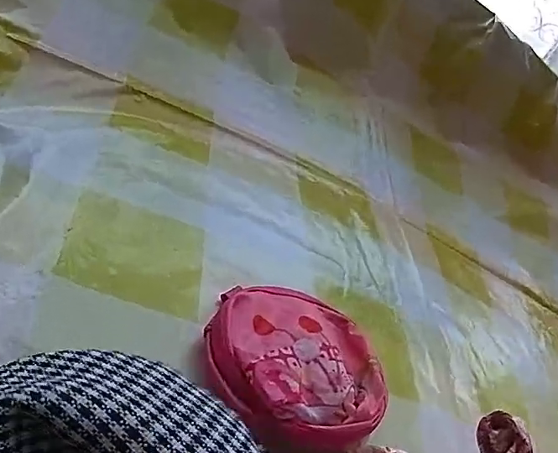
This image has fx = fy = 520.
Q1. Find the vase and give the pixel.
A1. vase not found

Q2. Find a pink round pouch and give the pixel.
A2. x=290, y=377

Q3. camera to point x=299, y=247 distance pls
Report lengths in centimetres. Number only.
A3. 26.2

